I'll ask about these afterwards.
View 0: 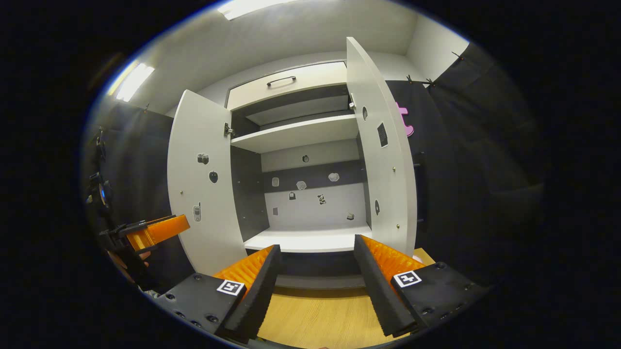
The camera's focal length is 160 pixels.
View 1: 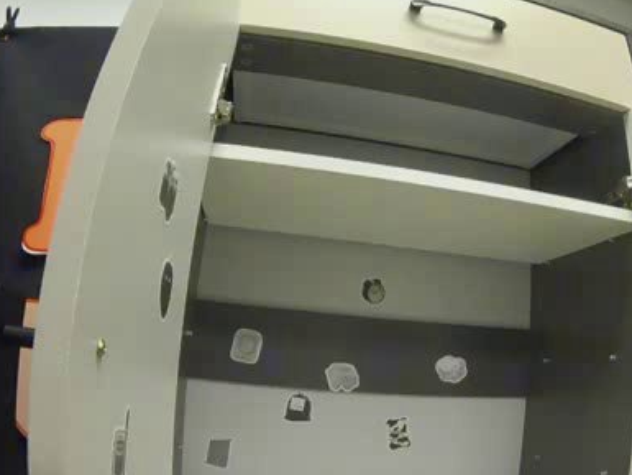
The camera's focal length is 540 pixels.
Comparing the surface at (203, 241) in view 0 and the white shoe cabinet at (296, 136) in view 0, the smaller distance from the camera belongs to the surface at (203, 241) in view 0.
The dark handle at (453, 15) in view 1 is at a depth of 8.7 inches.
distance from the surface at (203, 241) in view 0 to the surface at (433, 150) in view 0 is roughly 45.7 inches
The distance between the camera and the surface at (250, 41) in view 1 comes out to 8.6 inches.
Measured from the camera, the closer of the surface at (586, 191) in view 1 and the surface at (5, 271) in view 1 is the surface at (586, 191) in view 1.
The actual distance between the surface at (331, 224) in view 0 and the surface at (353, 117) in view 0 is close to 21.5 inches.
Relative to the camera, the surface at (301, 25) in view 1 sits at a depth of 8.4 inches.
